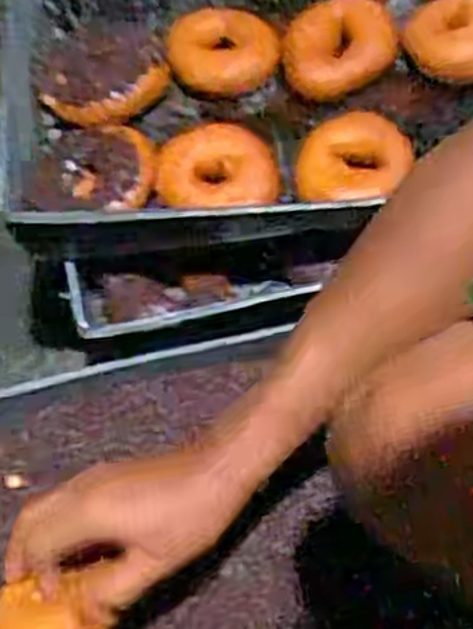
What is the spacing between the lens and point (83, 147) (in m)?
0.748

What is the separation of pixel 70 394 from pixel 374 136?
0.309 metres

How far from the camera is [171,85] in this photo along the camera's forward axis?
31.08 inches

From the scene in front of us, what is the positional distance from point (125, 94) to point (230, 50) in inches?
3.80

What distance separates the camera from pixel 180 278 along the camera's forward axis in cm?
77.4

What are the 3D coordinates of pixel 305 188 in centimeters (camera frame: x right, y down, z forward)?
(5.5, -9.8, 72.3)

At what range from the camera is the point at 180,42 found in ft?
2.610

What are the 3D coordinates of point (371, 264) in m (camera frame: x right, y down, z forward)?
(0.075, -0.028, 0.505)

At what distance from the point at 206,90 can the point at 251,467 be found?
0.382 m

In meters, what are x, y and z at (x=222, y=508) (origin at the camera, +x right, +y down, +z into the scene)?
(-0.007, 0.112, 0.539)

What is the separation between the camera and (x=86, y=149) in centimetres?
74.8

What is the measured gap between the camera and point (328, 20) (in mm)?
777

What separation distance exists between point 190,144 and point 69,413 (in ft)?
0.739

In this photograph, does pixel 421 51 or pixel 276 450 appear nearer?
pixel 276 450

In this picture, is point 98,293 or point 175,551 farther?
point 98,293

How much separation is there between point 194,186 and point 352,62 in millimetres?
172

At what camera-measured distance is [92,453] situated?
0.718 meters

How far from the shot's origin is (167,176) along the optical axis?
718 millimetres

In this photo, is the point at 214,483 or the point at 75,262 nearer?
the point at 214,483

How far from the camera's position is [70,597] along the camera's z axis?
566 mm

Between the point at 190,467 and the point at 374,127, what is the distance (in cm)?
33.8
